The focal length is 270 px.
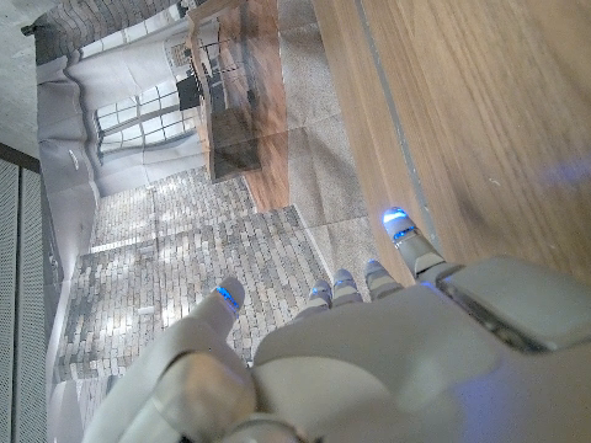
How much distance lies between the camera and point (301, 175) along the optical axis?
0.60 meters

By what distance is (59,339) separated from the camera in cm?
61.8

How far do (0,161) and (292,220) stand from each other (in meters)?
1.65

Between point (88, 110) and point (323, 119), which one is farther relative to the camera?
point (88, 110)

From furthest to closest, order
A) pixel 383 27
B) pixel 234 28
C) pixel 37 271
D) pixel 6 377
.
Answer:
pixel 37 271 → pixel 6 377 → pixel 234 28 → pixel 383 27

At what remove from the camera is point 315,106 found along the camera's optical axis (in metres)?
0.62

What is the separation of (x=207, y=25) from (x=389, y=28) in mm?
650

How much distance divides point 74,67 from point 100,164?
315mm

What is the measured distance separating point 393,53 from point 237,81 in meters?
0.50

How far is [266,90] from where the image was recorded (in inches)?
25.73

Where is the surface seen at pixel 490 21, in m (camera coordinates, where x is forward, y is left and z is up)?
(0.140, -0.090, 0.085)

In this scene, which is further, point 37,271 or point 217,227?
point 37,271

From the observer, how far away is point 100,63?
741mm

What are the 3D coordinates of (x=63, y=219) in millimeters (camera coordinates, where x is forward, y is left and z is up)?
(679, 622, 4)

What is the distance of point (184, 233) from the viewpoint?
0.62 meters

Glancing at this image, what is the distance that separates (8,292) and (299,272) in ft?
4.81

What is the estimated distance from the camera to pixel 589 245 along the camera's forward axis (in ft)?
0.37

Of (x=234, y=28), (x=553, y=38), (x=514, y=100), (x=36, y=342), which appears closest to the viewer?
(x=553, y=38)

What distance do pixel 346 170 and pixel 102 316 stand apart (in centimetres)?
64.9

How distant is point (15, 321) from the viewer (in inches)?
44.49

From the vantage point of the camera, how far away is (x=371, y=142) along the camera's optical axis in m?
0.40

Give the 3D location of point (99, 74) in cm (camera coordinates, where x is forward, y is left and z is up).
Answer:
(73.7, 55.2, 37.8)

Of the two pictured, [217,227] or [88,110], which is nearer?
[217,227]
